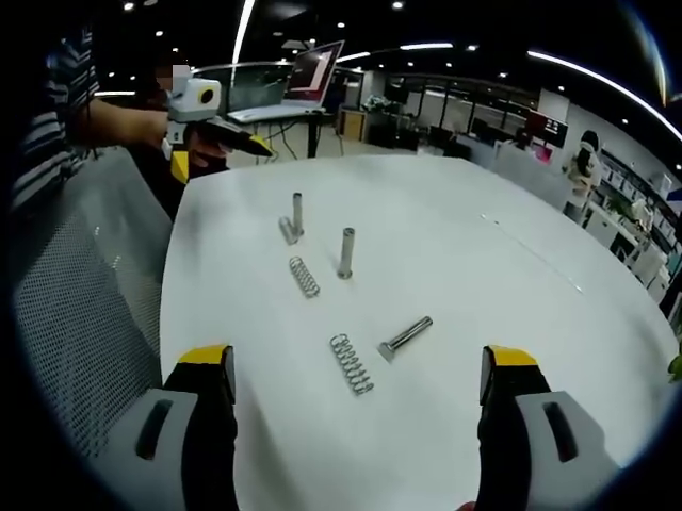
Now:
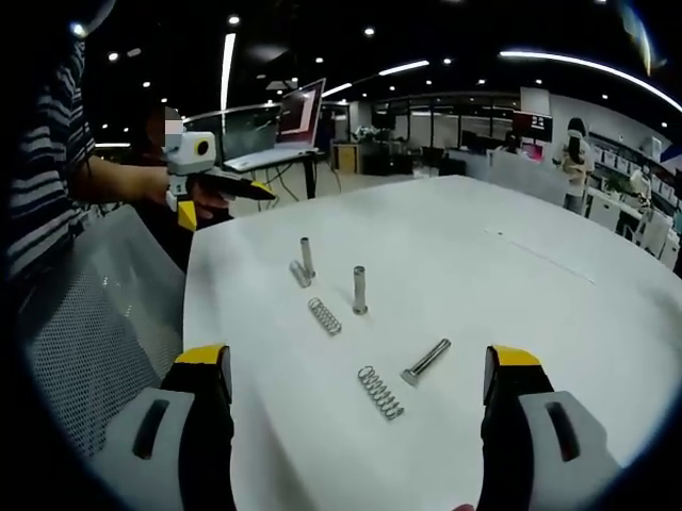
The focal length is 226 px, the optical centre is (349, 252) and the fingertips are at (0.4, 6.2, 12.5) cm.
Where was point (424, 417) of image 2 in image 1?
[395, 395]
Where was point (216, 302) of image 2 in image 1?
[200, 251]
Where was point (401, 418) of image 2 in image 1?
[370, 394]
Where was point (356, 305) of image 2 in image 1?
[341, 268]
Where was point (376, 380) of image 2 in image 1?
[349, 350]
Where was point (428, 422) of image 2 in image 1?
[399, 402]
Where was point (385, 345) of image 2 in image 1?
[364, 313]
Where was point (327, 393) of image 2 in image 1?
[297, 357]
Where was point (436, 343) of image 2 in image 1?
[418, 320]
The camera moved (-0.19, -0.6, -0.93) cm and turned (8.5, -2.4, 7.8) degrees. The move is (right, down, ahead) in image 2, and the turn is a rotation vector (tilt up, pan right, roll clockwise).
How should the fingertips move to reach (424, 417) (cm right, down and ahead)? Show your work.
Same point in image 1: (395, 395)
Lens distortion: too large to triangulate
Estimated depth ≈ 13.5 cm
Right of the camera ≈ 5.9 cm
Down from the camera ≈ 13.1 cm
From the fingertips = (right, down, depth) − fingertips = (5.9, 13.1, 13.5) − (0.4, 6.2, 12.5) = (5.5, 6.9, 1.0) cm
If I closed now, would that point be between the fingertips? no
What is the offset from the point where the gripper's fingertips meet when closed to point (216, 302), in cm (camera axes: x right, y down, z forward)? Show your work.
Same point in image 1: (200, 251)
Lens distortion: too large to triangulate
Estimated depth ≈ 26.9 cm
Right of the camera ≈ -18.4 cm
Down from the camera ≈ 7.1 cm
From the fingertips = (right, down, depth) − fingertips = (-18.4, 7.1, 26.9) − (0.4, 6.2, 12.5) = (-18.8, 0.9, 14.4) cm
If I closed now, would that point be between the fingertips? no
